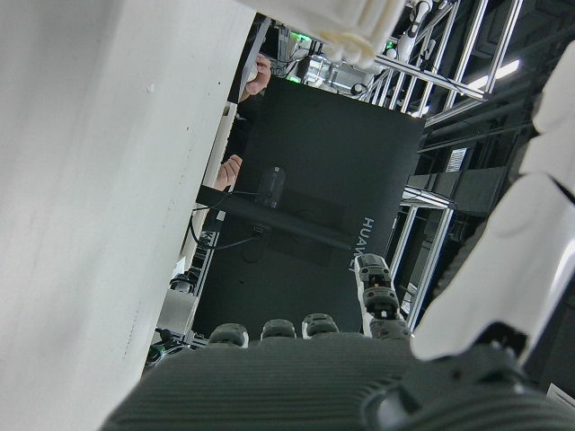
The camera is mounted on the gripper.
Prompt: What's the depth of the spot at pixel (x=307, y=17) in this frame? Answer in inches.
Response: ~6.1 in.

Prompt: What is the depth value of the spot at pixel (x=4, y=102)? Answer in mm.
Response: ~144 mm.

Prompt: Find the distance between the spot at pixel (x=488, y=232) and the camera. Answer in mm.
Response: ~91 mm.

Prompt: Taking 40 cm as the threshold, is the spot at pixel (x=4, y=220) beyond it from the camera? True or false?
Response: False.

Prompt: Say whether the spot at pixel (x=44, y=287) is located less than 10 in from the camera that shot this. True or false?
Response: True.

